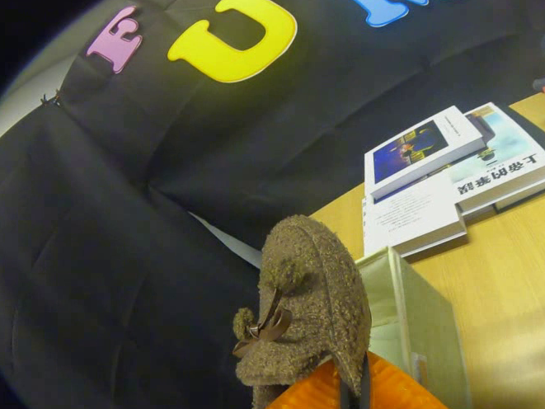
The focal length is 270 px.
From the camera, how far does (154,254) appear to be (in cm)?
85.8

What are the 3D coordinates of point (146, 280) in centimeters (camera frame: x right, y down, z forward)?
(-43.3, 25.3, 79.5)

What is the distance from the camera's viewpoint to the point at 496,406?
0.437 feet

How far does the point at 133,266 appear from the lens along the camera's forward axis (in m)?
0.80

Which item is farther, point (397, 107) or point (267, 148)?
point (267, 148)

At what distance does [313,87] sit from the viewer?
2.131 feet

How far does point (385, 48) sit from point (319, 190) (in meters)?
0.52

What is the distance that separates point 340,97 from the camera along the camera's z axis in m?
0.65

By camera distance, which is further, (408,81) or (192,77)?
(192,77)

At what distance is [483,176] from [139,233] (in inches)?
37.89

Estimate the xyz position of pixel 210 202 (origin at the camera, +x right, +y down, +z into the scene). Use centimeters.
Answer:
(-23.0, -1.5, 98.5)

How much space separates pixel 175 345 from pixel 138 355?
0.14m

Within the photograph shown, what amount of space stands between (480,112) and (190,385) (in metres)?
1.12

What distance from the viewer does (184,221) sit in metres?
0.99

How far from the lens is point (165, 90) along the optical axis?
745 mm

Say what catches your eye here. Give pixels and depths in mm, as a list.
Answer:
- black cloth wall (133,215): 883 mm

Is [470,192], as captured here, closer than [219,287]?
Yes

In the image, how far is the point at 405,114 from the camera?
0.62 metres
